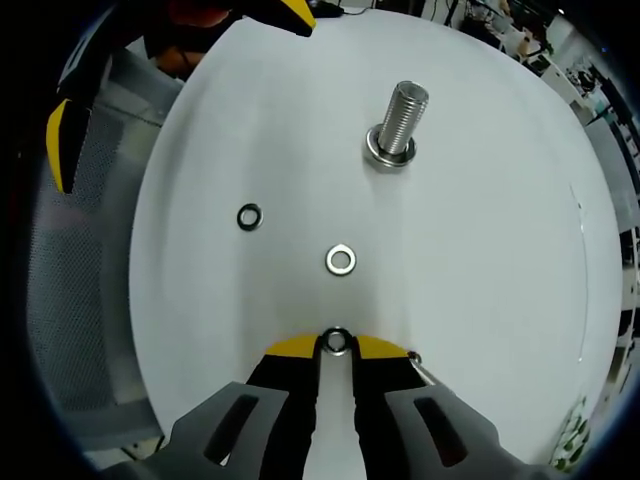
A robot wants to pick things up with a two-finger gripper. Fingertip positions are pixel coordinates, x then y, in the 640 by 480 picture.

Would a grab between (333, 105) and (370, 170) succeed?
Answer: No

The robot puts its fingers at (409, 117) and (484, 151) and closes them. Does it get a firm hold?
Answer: No

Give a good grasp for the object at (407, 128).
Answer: [[367, 115], [429, 141]]

